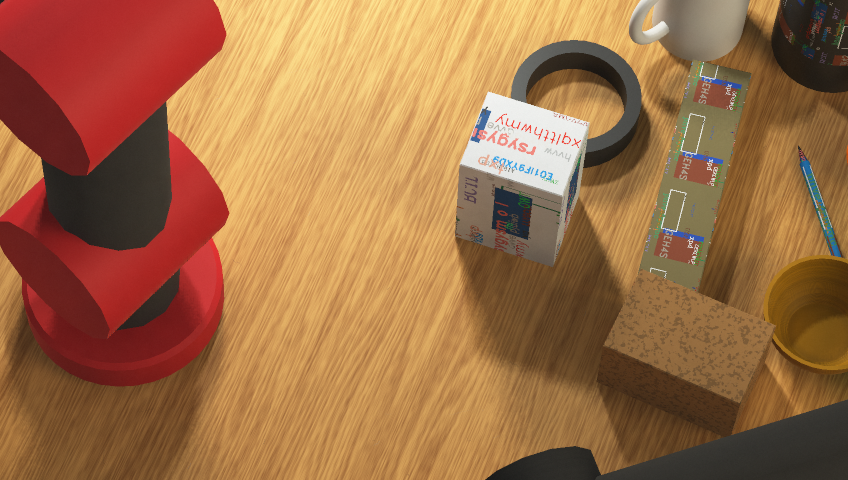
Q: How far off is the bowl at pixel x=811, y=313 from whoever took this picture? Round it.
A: It's 196 cm away.
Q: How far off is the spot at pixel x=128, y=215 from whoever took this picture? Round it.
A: It's 176 cm away.
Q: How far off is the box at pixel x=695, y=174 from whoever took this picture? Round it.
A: It's 198 cm away.
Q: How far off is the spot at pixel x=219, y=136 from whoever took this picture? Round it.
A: It's 203 cm away.
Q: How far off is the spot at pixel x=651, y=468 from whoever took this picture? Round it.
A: It's 164 cm away.
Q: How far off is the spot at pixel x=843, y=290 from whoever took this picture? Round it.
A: It's 196 cm away.
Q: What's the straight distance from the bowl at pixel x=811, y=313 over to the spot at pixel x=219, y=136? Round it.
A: 46 cm or so.
